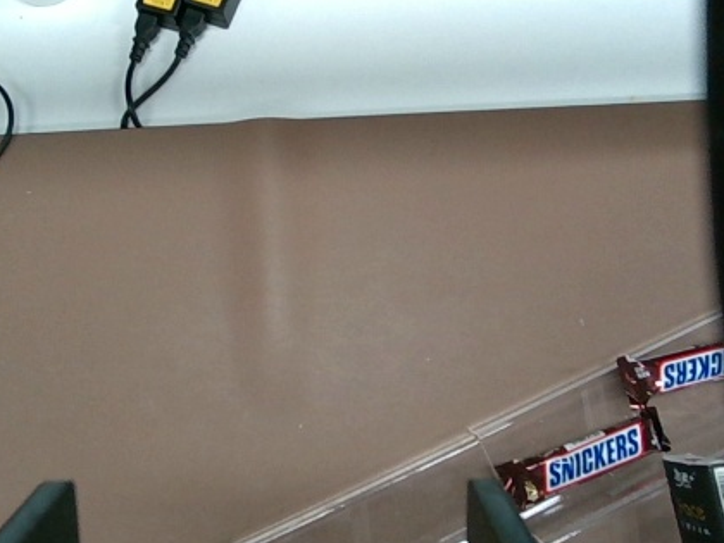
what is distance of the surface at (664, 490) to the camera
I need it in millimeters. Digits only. 552
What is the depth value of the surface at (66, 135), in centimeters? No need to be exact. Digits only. 64
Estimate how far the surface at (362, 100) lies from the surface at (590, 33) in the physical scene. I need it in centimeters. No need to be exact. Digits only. 23
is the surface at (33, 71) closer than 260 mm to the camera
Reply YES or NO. NO.
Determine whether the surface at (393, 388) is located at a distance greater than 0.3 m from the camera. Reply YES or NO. YES.
